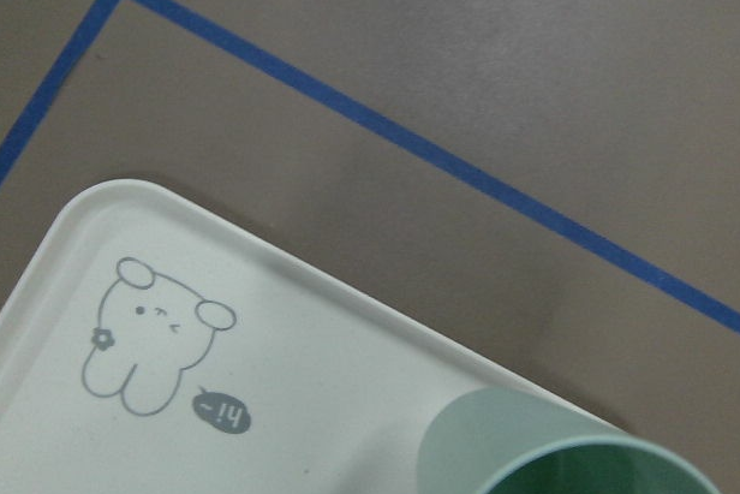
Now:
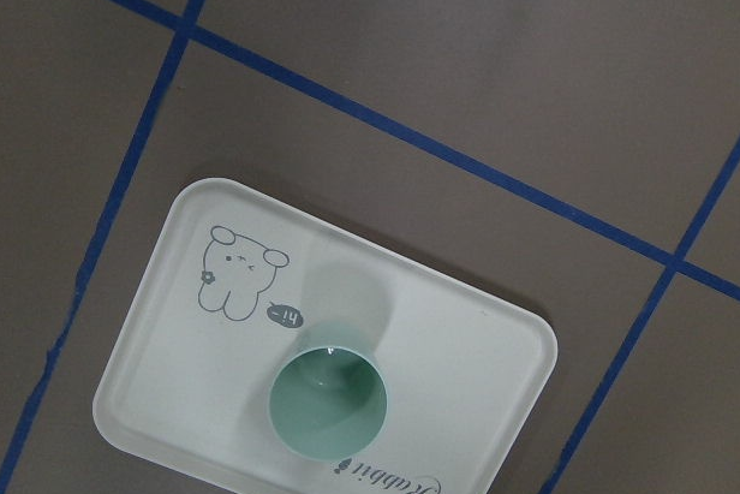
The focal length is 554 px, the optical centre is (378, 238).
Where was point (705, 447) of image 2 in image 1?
out of view
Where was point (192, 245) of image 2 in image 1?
[85, 287]
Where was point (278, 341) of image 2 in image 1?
[206, 456]
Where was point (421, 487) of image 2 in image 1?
out of view
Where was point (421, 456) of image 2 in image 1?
out of view
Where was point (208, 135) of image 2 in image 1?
[133, 124]
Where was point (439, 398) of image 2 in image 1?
out of view
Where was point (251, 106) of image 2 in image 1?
[202, 89]
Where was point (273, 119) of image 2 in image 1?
[231, 109]
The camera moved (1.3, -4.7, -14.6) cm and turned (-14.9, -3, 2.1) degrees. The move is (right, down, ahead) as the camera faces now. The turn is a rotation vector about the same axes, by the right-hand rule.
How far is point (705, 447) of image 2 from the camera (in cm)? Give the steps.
Match in image 1: out of view, so can't triangulate
Estimated depth ≈ 47.5 cm
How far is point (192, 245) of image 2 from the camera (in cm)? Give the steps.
Match in image 1: (85, 287)
Lens distortion: small
Without the rotation = (85, 287) rotated by (14.9, 3, -2.1) degrees = (118, 153)
Parallax in y = 153 - 245 = -92 px
Pixels from centre = 153 - 238 = -85 px
Depth = (focal length × move down - pixels from centre × move ahead) / parallax = (554 × (-4.7) - (-85) × (-14.6)) / (-92) = (-2603.8 - 1241) / (-92) = -3844.8 / (-92) = 41.8 cm
